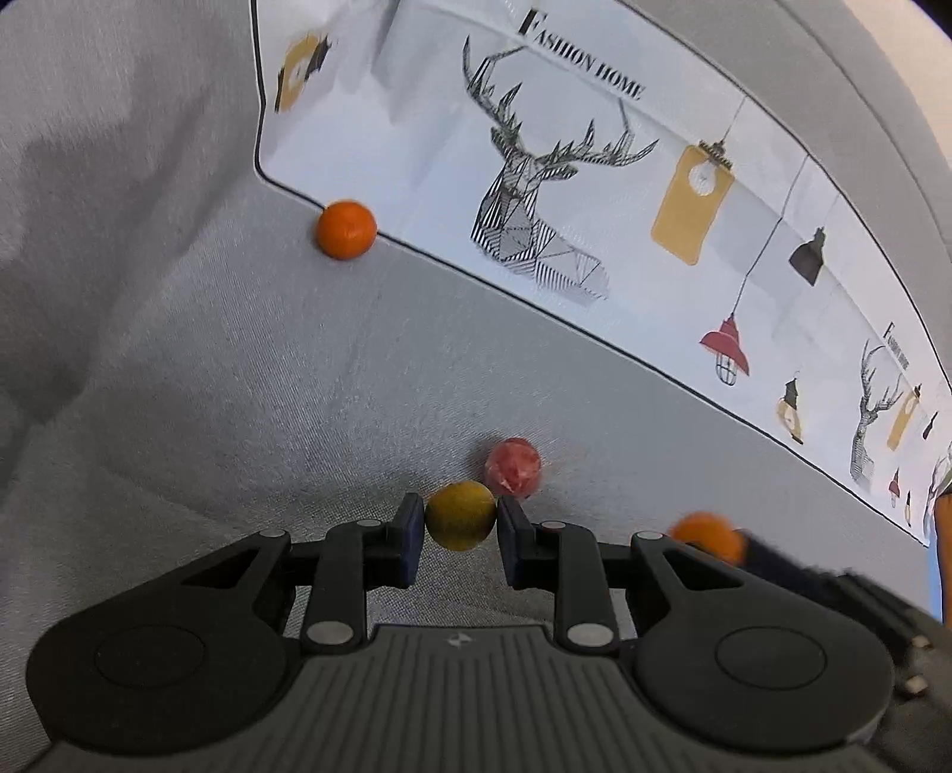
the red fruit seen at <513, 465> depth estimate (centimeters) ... 21.5
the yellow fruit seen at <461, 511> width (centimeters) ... 2.4
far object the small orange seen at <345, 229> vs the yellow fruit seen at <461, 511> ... small orange
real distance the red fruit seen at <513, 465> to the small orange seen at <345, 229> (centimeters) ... 16.2
